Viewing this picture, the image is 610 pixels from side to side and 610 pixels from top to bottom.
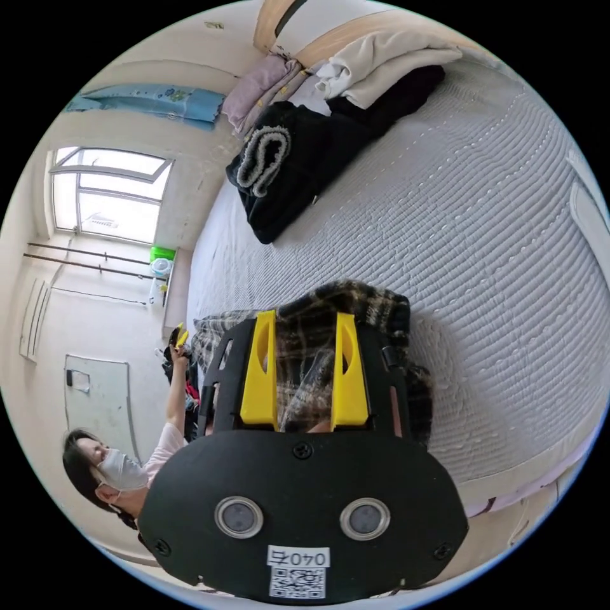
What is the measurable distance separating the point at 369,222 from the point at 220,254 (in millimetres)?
815

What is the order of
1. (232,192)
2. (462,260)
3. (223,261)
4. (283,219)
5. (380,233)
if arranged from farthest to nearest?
(232,192) → (223,261) → (283,219) → (380,233) → (462,260)

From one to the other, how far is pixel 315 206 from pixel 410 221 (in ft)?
0.62

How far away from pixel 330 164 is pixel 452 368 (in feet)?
1.08

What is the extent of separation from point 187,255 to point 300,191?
2.38 m

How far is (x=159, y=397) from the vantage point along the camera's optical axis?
1.33m

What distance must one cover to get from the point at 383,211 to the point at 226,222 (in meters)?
0.94

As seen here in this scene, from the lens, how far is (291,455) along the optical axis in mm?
43

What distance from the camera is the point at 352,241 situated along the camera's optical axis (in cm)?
22.6

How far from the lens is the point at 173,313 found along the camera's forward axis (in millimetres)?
1641

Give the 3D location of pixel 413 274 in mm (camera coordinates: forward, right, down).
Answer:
(161, 109, -39)

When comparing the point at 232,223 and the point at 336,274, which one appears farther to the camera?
the point at 232,223

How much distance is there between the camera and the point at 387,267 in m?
0.18

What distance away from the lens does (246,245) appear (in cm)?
54.0

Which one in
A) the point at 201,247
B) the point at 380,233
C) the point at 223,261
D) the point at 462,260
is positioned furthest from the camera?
the point at 201,247

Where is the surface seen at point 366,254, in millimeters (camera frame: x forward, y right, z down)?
(209, 74, -73)

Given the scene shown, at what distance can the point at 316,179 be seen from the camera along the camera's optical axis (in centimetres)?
26.1

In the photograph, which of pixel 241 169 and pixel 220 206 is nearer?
pixel 241 169

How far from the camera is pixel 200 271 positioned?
1.30 metres

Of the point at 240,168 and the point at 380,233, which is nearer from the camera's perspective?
the point at 380,233

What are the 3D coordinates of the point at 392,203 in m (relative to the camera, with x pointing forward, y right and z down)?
(0.184, 0.106, -0.137)

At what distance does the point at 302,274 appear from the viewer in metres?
0.30

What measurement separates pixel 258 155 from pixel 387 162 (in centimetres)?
21.0
